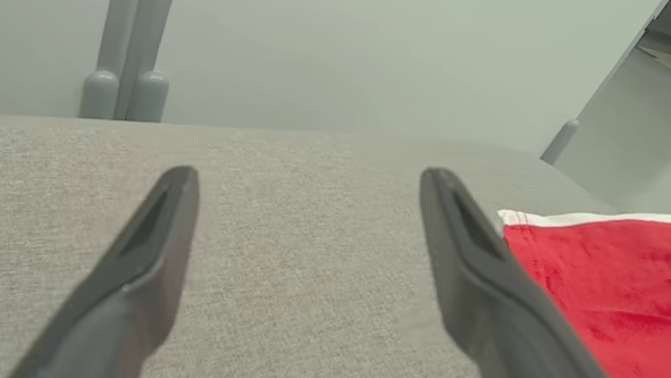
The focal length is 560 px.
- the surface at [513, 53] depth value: 94.9 centimeters
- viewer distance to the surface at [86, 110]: 60.6 centimeters
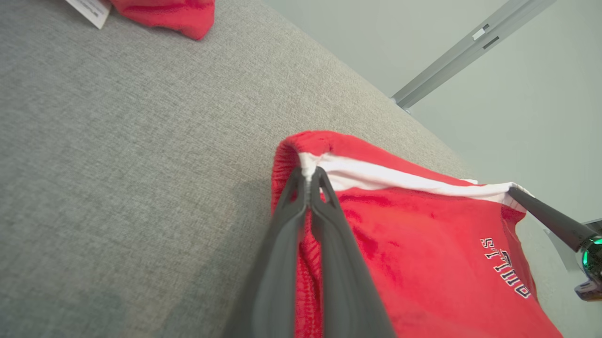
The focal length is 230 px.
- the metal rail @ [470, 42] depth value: 47.8 centimeters
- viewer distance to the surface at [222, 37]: 17.4 centimeters
